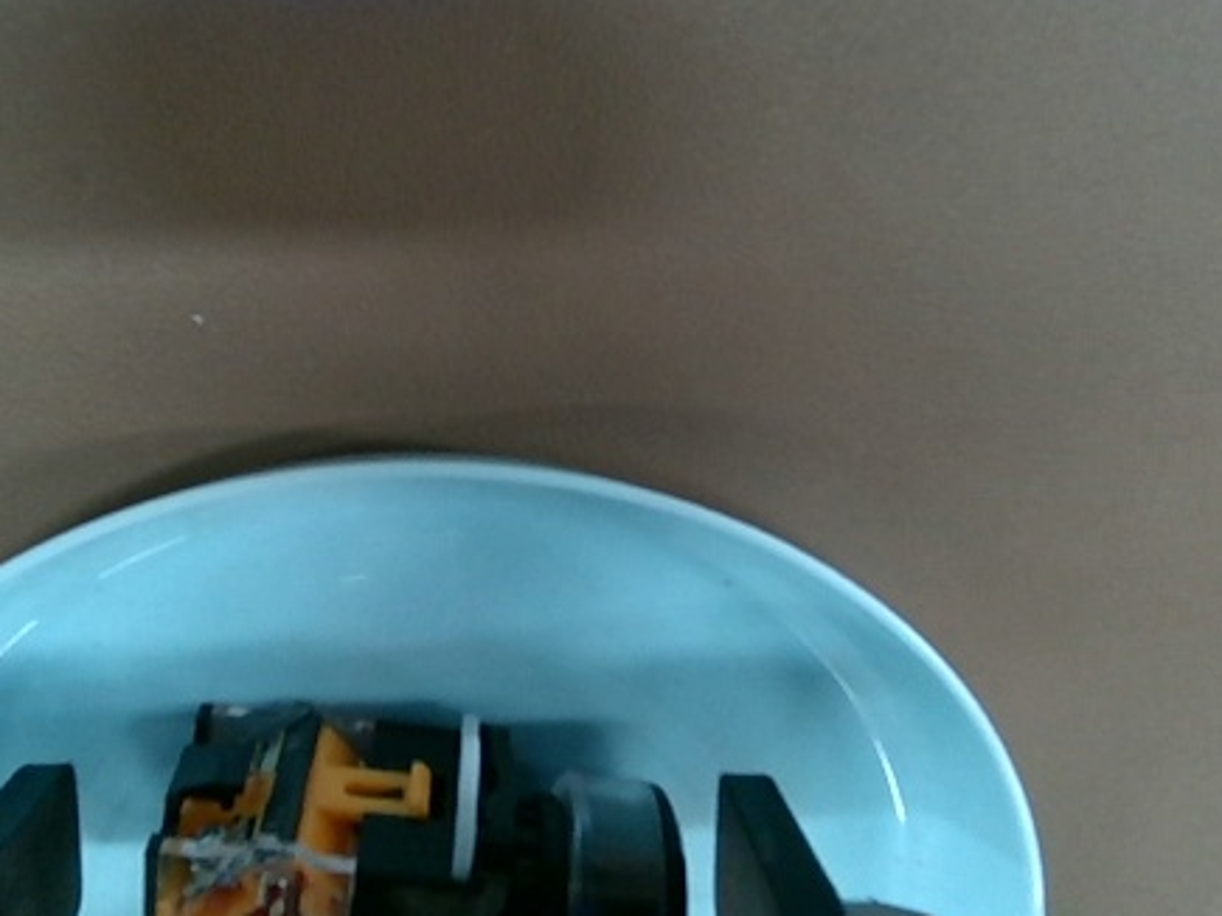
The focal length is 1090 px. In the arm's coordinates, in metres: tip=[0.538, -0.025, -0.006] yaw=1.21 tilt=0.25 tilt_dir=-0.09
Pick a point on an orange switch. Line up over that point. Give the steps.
Orange switch: at (375, 908)
Spot straight below the gripper: (407, 799)
Offset right in the image ≈ -0.004 m
Offset up in the image ≈ 0.011 m (measured in the arm's xy plane; from this camera angle, the point appears below the landing spot)
Image right, in the arm's axes = (cos(yaw), sin(yaw)) = (cos(1.21), sin(1.21)) = (0.353, 0.936)
Image up, in the arm's axes = (-sin(yaw), cos(yaw)) = (-0.936, 0.353)
Move = offset right × image right + offset up × image up = -0.004 × (0.353, 0.936) + 0.011 × (-0.936, 0.353) = (-0.012, 0.000) m
Target = tip + move = (0.538, -0.025) + (-0.012, 0.000) = (0.526, -0.025) m
Distance to move = √((-0.012)² + 0.000²) = 0.012 m
Lined up already (within 0.02 m)? 0.012 < 0.02, so yes
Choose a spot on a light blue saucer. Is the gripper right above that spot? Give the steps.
Light blue saucer: at (419, 599)
Spot straight below the gripper: (407, 799)
Offset right in the image ≈ 0.004 m
Offset up in the image ≈ 0.036 m
Image right, in the arm's axes = (cos(yaw), sin(yaw)) = (cos(1.21), sin(1.21)) = (0.353, 0.936)
Image up, in the arm's axes = (-sin(yaw), cos(yaw)) = (-0.936, 0.353)
Move = offset right × image right + offset up × image up = 0.004 × (0.353, 0.936) + 0.036 × (-0.936, 0.353) = (-0.032, 0.016) m
Target = tip + move = (0.538, -0.025) + (-0.032, 0.016) = (0.506, -0.009) m
Distance to move = √((-0.032)² + 0.016²) = 0.036 m
Lined up (within 0.02 m)? 0.036 ≥ 0.02, so no
